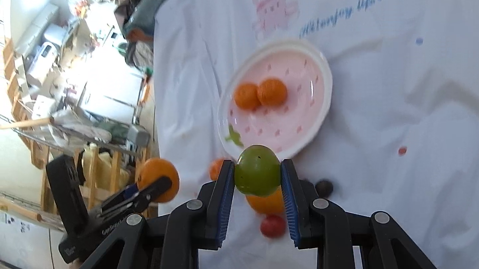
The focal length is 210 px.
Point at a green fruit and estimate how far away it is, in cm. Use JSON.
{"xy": [257, 171], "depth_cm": 12.1}
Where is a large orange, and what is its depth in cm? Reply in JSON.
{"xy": [155, 168], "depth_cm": 22.6}
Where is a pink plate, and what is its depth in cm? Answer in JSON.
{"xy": [285, 127], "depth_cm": 28.6}
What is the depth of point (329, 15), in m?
0.283
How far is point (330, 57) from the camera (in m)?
0.264
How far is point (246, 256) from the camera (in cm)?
22.6
